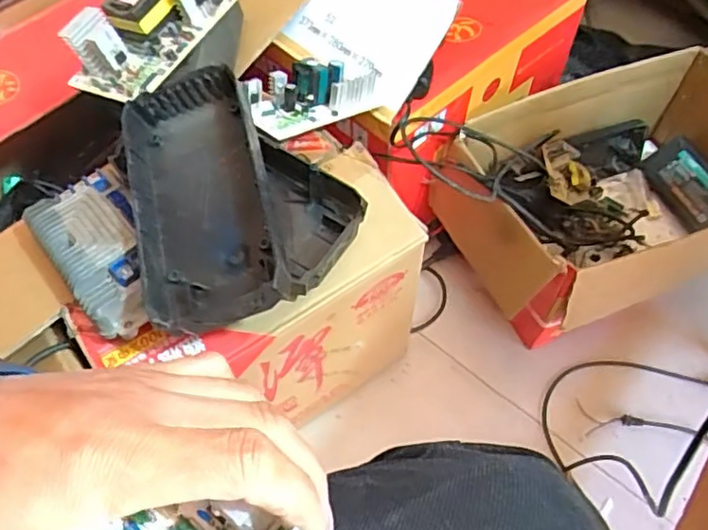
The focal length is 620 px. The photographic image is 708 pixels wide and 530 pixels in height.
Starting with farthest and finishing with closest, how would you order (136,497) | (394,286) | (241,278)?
(394,286) → (241,278) → (136,497)

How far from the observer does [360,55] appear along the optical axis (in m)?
0.693

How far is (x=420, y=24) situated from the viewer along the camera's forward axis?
2.133 ft

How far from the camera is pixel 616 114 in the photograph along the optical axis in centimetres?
87.6

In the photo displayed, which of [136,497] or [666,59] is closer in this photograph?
[136,497]

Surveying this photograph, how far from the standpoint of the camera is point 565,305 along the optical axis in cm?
70.8

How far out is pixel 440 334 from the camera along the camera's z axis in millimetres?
858

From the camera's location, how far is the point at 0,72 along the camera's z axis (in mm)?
725

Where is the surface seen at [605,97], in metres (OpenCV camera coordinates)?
(0.345, -0.229, 0.851)

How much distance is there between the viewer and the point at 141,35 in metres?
0.591

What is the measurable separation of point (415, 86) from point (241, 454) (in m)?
0.537

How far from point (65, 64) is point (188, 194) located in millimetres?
417

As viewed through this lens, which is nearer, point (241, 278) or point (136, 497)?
point (136, 497)

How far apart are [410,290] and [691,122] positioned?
57.4 cm

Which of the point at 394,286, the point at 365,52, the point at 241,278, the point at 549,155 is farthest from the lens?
the point at 549,155

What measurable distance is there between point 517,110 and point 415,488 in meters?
0.652

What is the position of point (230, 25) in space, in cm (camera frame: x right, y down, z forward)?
(-13.4, -26.0, 67.1)

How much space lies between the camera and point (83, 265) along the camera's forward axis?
490 millimetres

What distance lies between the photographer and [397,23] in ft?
2.190

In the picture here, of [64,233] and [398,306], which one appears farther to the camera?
[398,306]

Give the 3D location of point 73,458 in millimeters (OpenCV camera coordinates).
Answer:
(-86, 59, 190)

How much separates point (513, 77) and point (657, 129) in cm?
30.1
